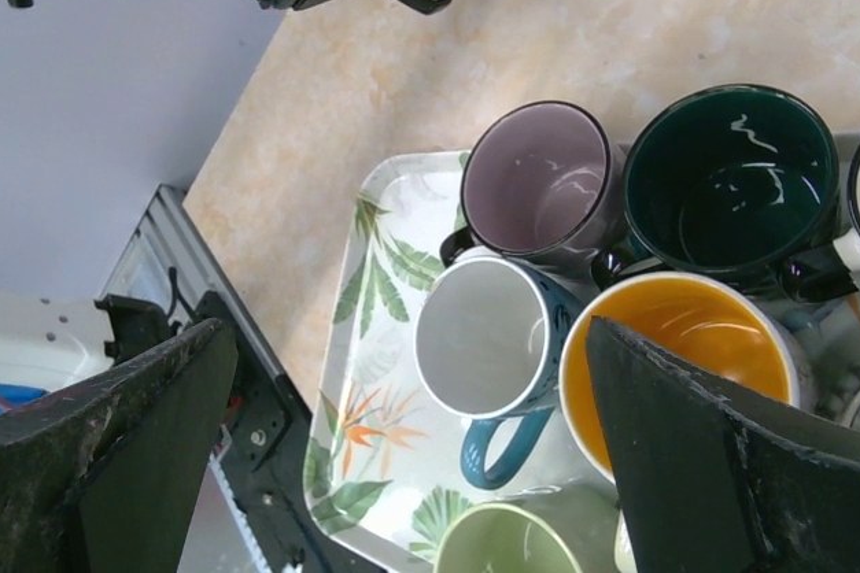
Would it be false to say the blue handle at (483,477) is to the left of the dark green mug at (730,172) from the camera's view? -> no
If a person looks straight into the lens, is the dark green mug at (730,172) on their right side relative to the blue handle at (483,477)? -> no
